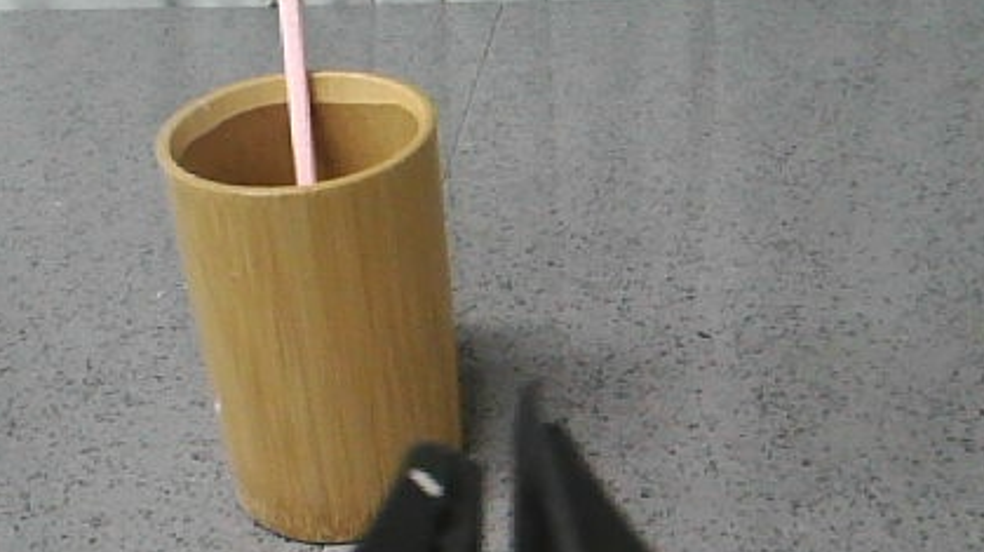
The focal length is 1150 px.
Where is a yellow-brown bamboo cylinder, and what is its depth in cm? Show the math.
Pixel: (318, 283)
Endpoints: (195, 318), (450, 296)
Apparent size = √((450 − 195)² + (318 − 296)²) = 256 px
Physical size ≈ 7.6 cm
Depth = focal length × physical size ÷ apparent size = 1150 × 7.6 ÷ 256 = 34.1 cm
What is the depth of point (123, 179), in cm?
59.9
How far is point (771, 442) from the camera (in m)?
0.395
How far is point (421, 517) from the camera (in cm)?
9.4
